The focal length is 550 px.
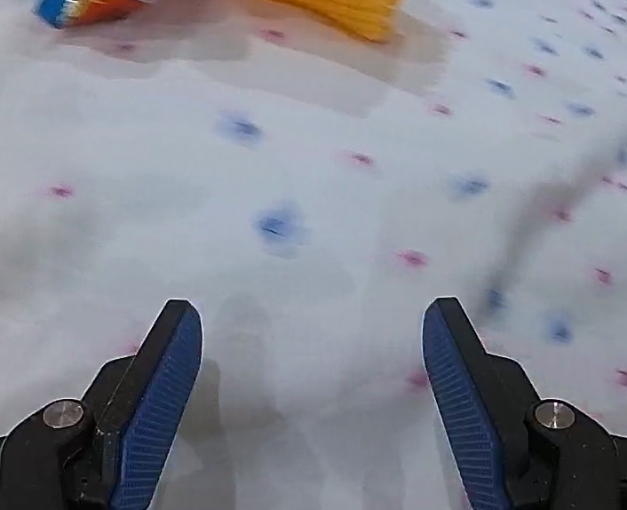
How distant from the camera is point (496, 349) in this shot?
0.15 meters

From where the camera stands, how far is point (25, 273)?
0.13 m

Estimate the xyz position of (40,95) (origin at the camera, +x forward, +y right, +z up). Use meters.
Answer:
(0.165, -0.094, 0.052)

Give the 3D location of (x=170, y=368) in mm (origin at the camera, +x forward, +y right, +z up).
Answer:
(100, -27, -22)

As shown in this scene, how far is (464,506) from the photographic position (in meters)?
0.13

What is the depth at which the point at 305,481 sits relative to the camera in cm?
12.4

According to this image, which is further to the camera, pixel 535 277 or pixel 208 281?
pixel 535 277

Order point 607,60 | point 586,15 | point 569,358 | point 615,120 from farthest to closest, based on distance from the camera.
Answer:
point 586,15, point 607,60, point 615,120, point 569,358

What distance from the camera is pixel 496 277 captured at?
16.9 cm

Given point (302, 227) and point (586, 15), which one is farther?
point (586, 15)

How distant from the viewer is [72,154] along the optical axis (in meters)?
0.16

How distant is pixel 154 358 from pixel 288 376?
4.6 centimetres

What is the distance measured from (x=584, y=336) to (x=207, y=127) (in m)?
0.14

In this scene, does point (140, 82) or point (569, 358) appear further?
point (140, 82)

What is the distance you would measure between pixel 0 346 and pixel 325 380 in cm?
8.3

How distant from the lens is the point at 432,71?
8.68 inches

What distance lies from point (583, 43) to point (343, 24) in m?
0.15

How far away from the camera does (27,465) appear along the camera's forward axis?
6.7 cm

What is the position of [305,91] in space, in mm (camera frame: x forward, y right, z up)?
(195, -3, 59)

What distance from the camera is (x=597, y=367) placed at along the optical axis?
15.9 cm

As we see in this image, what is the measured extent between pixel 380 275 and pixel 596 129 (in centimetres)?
13.7

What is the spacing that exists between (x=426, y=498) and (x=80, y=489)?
0.09 metres

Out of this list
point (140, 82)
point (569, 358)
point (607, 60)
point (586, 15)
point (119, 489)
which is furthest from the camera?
point (586, 15)
